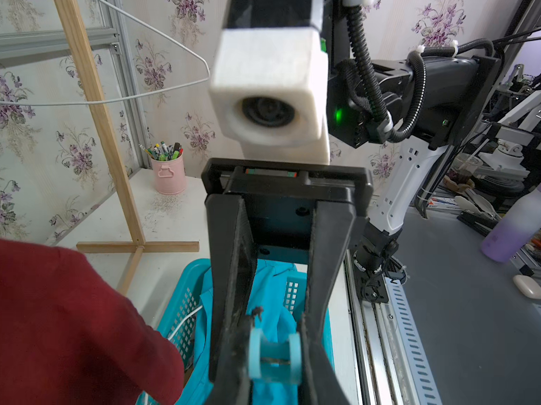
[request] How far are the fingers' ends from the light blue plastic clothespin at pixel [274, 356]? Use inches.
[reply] 1 inch
